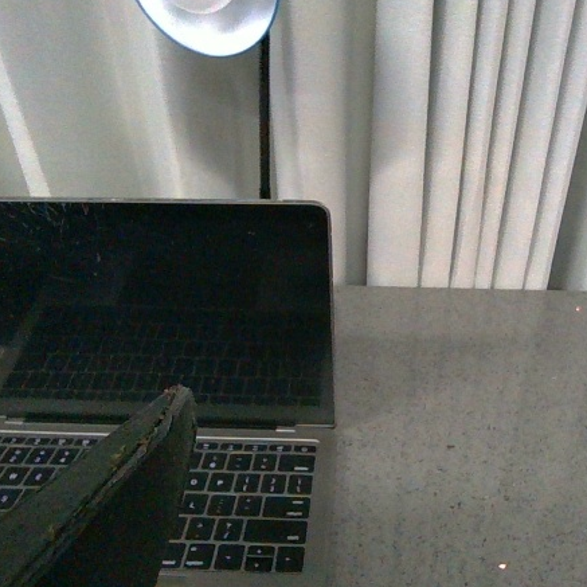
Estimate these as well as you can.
The TCP reaches the blue-rimmed shade after a tool-frame translation of 118 millimetres to the left, 32 millimetres up and 362 millimetres forward.
